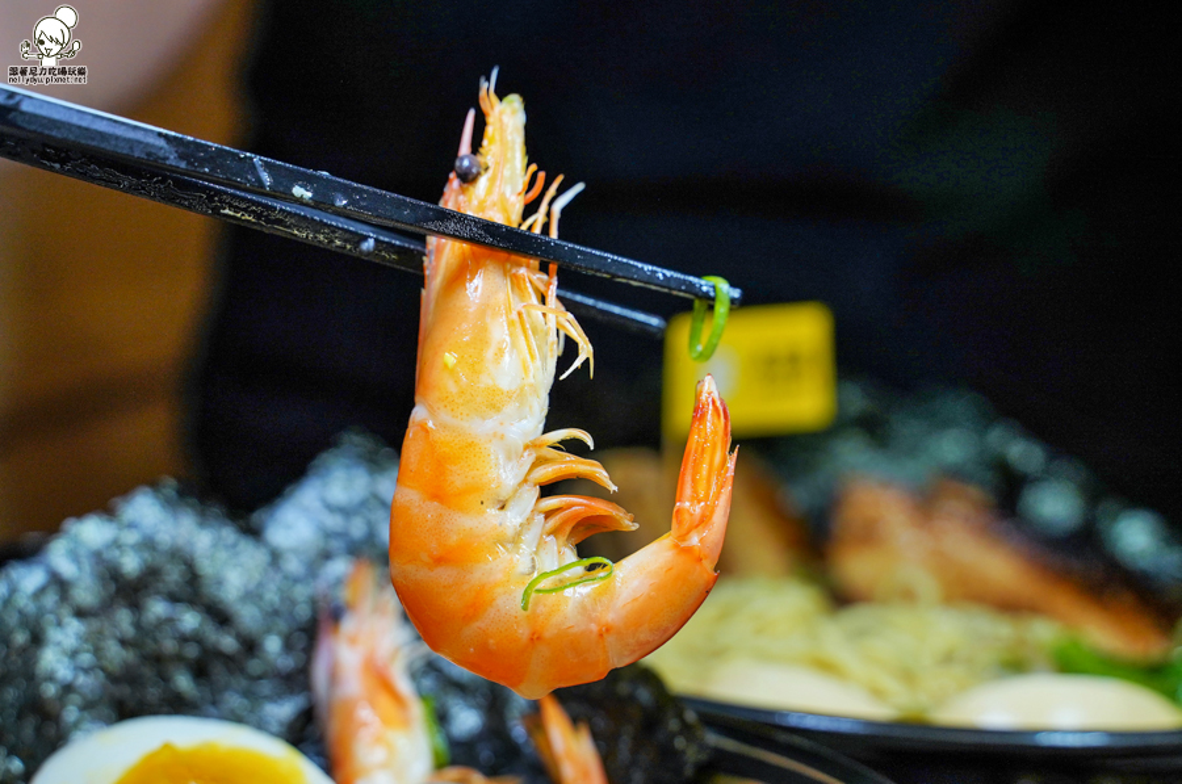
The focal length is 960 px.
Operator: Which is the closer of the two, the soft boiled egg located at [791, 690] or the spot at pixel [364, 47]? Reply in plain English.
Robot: Should be the spot at pixel [364, 47].
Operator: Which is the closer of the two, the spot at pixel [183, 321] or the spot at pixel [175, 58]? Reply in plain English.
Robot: Should be the spot at pixel [175, 58].
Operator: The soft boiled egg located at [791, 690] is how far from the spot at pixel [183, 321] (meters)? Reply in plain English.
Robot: Somewhere around 0.173 metres.
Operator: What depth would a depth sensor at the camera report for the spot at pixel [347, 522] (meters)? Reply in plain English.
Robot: Estimated at 0.244 metres.
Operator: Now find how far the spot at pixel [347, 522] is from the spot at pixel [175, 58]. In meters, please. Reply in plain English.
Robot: About 0.115 metres.
